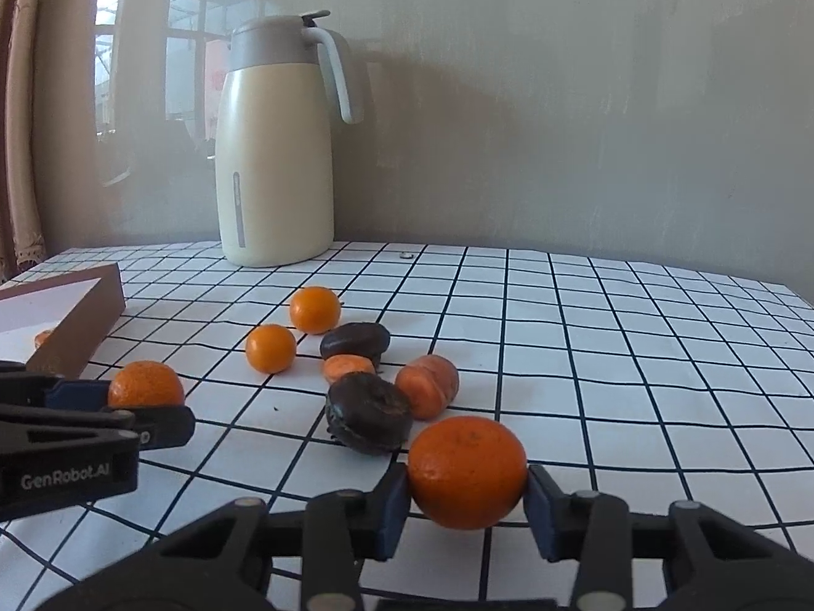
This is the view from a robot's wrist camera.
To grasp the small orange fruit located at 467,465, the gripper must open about three centimetres.
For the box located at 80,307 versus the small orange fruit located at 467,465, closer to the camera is the small orange fruit.
